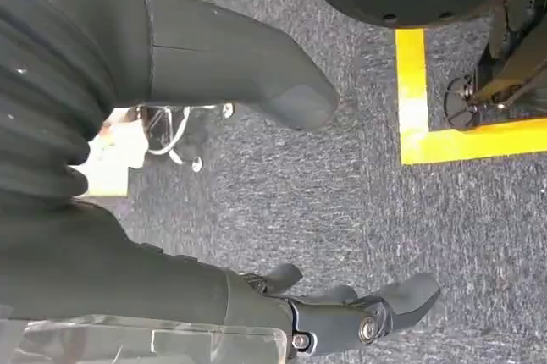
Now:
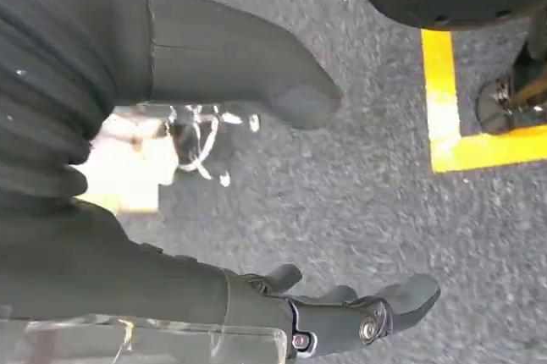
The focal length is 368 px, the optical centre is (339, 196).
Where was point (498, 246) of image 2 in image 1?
[460, 238]
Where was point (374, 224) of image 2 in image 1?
[343, 213]
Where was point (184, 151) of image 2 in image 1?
[154, 135]
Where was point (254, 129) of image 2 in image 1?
[227, 116]
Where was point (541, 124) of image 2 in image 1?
[504, 122]
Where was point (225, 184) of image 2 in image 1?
[197, 169]
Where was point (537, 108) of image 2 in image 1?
[500, 106]
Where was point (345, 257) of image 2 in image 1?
[314, 245]
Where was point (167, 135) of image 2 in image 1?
[137, 118]
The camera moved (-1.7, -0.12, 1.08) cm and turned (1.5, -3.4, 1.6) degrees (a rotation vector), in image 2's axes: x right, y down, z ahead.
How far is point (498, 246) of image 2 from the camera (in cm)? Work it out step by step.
Same point in image 1: (460, 238)
Lens distortion: small
With the camera's turn undone = (460, 238) rotated by (-1.5, 3.4, -1.6) degrees = (486, 245)
Disparity in x = 486 − 498 = -12 px
Pixels from centre = 486 − 339 = 147 px
Depth = (focal length × move right − pixels from centre × move ahead) / disparity = (368 × (-1.7) − 147 × 1.08) / (-12) = (-625.6 − 158.76) / (-12) = -784.36 / (-12) = 65.4 cm
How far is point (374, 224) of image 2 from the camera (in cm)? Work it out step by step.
Same point in image 1: (343, 213)
Lens distortion: small
With the camera's turn undone = (343, 213) rotated by (-1.5, 3.4, -1.6) degrees = (366, 222)
Disparity in x = 366 − 374 = -8 px, too small to triangulate
Estimated depth ≈ 81.5 cm
